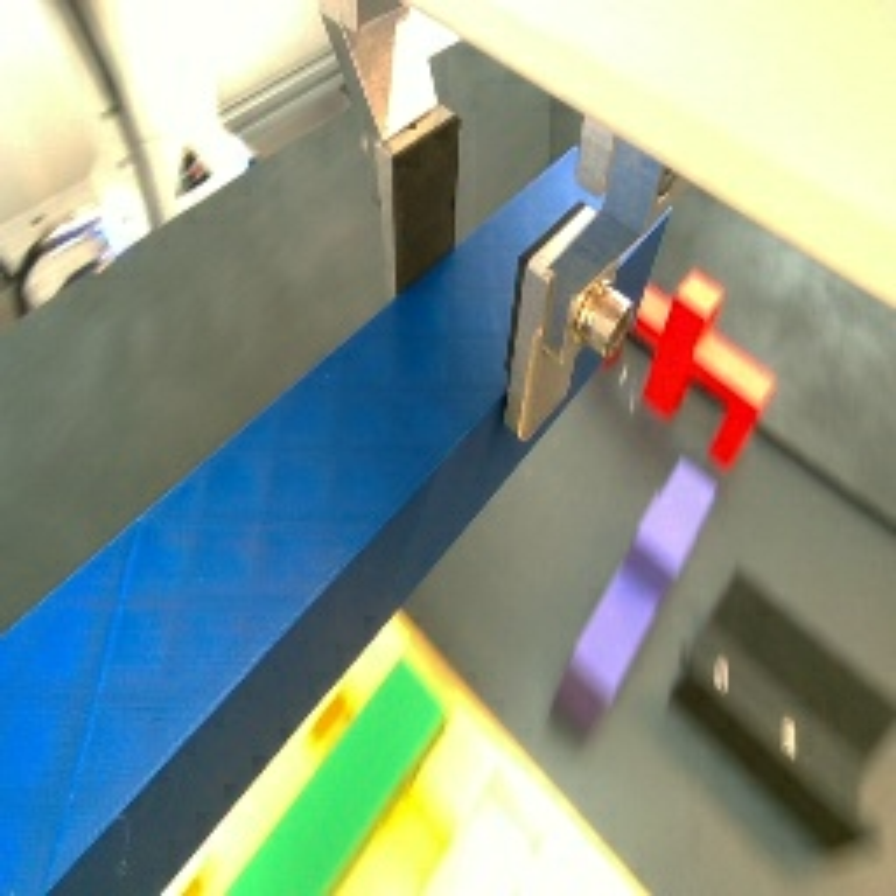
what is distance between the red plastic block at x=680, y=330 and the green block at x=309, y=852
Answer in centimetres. Just about 40.9 cm.
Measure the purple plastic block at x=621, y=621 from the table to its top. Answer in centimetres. It's 10.0 cm tall.
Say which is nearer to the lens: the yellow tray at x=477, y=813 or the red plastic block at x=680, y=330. The yellow tray, I think.
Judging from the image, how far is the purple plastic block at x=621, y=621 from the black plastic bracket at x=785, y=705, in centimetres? Approximately 14.7 cm.
